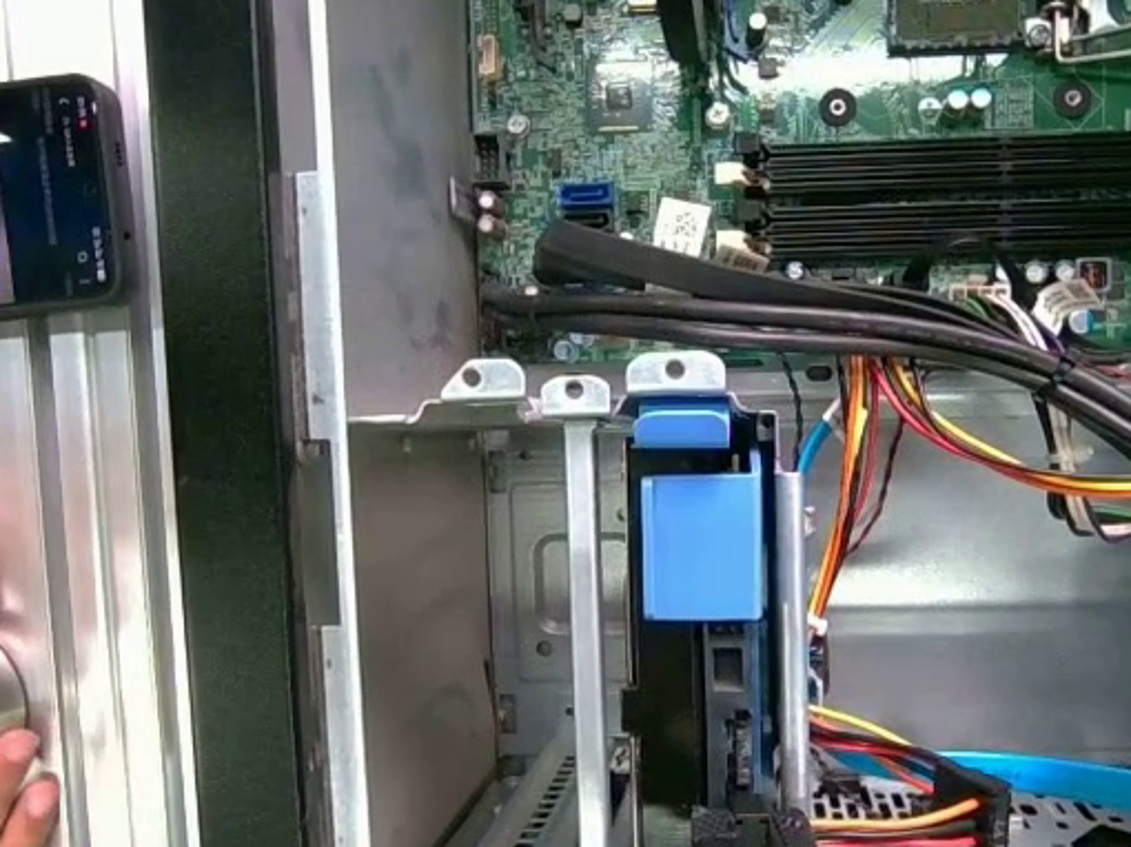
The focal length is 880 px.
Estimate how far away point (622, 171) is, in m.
0.290
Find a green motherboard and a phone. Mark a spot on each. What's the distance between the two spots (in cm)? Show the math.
Green motherboard: at (577, 80), depth ≈ 28.9 cm
Phone: at (60, 236), depth ≈ 30.8 cm
Difference in the image plane ≈ 19.2 cm
Depth difference = 30.8 − 28.9 = 1.9 cm
Total distance = √(difference in the image plane² + depth difference²) = √(19.2² + 1.9²) = 19.3 cm
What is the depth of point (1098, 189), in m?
0.280
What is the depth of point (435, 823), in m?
0.237
